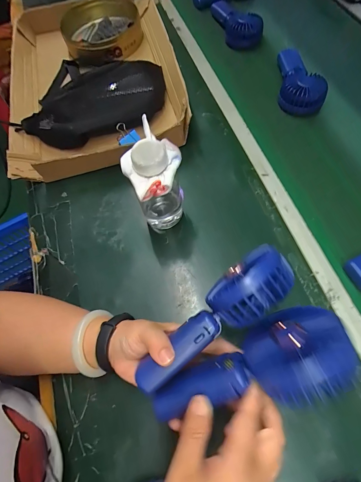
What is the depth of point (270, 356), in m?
0.23
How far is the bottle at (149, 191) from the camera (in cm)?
37.9
